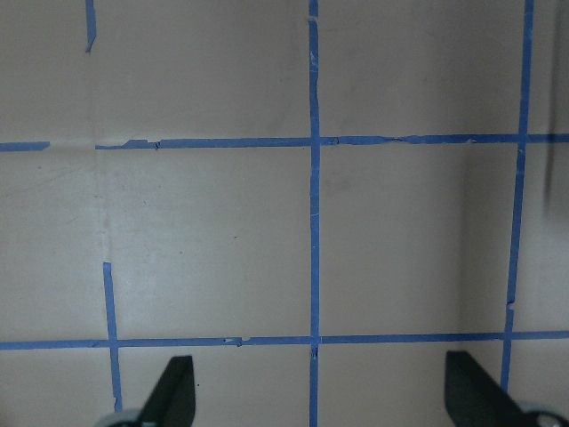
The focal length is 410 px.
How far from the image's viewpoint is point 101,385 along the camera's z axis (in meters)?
0.507

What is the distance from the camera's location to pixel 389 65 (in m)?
0.456

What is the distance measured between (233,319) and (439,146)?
31.6 centimetres

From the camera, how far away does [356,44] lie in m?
0.452

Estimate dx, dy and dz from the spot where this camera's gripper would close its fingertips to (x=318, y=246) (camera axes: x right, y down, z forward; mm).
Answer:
(23, -17, 325)

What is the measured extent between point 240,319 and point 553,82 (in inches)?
17.82

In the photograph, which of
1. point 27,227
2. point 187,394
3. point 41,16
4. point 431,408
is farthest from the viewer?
point 431,408

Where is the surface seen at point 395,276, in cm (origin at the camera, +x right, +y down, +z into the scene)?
(12.6, 7.8, 49.1)

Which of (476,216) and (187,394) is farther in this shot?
(476,216)

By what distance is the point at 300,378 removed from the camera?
0.508 meters

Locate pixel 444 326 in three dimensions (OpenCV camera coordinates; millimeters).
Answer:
(189, 142, 500)

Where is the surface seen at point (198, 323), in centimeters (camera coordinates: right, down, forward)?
(-11.0, 13.6, 49.7)

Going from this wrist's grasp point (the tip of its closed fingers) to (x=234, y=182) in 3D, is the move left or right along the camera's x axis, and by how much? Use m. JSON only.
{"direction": "left", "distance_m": 0.075}

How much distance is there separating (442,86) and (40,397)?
61.0 centimetres

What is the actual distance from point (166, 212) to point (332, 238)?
7.68 inches

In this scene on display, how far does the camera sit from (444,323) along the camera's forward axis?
1.640ft

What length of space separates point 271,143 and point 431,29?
0.216 metres

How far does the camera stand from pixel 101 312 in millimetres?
494

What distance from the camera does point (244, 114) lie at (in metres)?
0.462

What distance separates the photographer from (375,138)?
46.7cm

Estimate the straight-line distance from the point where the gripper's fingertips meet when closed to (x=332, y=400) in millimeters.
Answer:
397

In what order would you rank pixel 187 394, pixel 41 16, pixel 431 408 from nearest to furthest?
pixel 187 394
pixel 41 16
pixel 431 408

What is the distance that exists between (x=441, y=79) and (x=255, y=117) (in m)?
0.212

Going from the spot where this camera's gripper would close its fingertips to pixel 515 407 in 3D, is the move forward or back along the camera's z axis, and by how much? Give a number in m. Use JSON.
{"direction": "back", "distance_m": 0.047}

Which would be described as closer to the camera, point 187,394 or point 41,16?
point 187,394

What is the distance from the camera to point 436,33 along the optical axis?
0.451m
